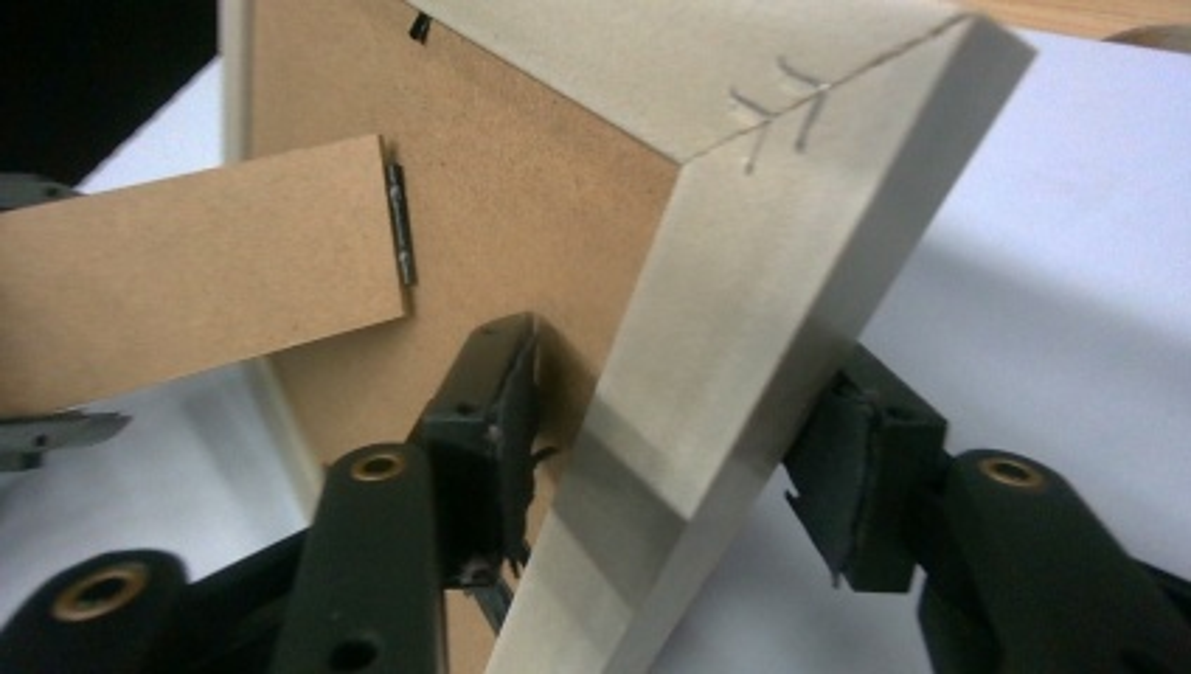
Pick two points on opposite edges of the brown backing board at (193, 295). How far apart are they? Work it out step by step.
Real span ≈ 4.7 cm
Endpoints: (169, 181), (208, 365)
Span in pixels = √((208 - 169)² + (365 - 181)²) = 188 px
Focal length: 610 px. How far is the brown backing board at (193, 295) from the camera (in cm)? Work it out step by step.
Distance = focal length · real span / span in pixels = 610 · 4.7 / 188 = 15.2 cm
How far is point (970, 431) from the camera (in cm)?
16.8
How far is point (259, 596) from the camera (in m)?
0.06
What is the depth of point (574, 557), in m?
0.11
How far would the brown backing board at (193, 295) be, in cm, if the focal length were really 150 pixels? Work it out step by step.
Distance = focal length · real span / span in pixels = 150 · 4.7 / 188 = 3.8 cm
